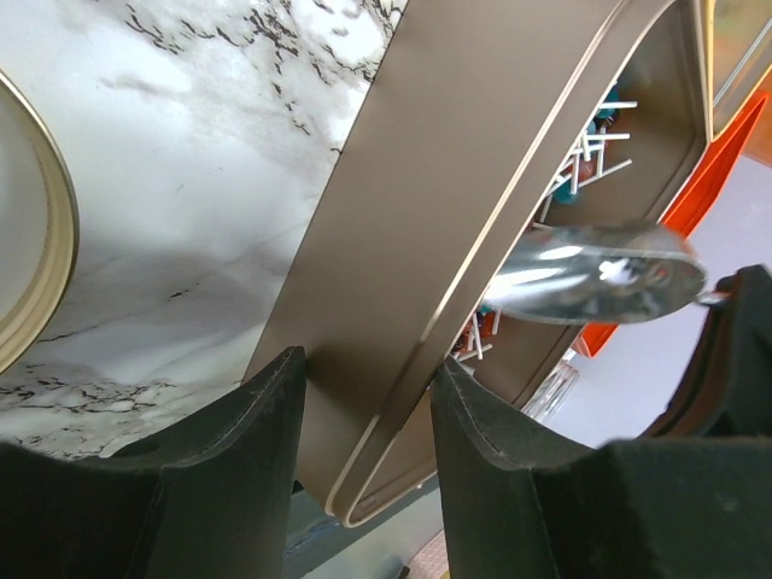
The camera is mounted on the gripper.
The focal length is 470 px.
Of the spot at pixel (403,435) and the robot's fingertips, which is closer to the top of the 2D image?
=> the robot's fingertips
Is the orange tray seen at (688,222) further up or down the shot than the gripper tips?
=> up
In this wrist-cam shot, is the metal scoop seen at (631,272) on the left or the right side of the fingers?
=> right
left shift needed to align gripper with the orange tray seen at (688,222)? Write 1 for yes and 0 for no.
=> 0
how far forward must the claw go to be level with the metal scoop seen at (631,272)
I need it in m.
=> 0.048 meters
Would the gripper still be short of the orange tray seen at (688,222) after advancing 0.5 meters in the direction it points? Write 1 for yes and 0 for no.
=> 0
